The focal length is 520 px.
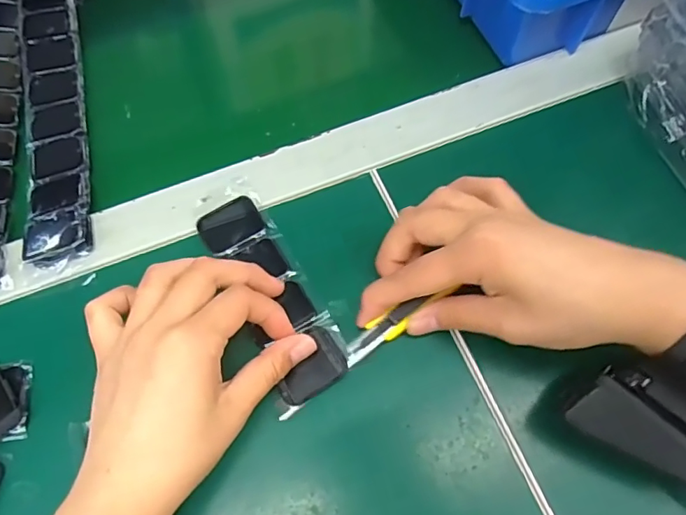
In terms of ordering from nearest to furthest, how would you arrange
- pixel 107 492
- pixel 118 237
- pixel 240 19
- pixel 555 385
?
pixel 107 492
pixel 555 385
pixel 118 237
pixel 240 19

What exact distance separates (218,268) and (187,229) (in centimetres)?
7.0

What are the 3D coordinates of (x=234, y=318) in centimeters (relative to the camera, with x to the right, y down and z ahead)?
(-5.4, 3.0, 25.2)

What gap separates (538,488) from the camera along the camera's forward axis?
0.265 m

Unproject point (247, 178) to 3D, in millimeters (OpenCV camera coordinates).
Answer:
(-64, -53, 340)

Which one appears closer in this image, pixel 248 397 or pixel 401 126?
pixel 248 397

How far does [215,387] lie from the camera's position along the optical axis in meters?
0.239

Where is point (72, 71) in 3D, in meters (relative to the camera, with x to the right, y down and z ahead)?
(-0.210, -0.145, 0.387)

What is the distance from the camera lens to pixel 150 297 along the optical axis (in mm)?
259

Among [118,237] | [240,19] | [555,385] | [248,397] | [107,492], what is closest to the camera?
[107,492]

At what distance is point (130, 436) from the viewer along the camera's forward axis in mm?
221

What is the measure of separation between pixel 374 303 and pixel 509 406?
8.9 cm

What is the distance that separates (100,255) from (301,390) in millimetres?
157

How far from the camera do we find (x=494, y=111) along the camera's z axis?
358mm

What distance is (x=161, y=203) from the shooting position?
0.336m

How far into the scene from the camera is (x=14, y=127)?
36.8cm

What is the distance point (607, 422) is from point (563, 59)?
25.7cm

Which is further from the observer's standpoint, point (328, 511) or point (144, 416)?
point (328, 511)

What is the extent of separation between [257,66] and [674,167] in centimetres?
169.9

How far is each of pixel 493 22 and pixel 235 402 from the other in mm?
310

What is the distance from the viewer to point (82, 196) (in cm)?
33.4

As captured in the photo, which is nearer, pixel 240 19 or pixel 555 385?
pixel 555 385

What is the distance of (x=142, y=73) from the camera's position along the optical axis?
6.021 feet
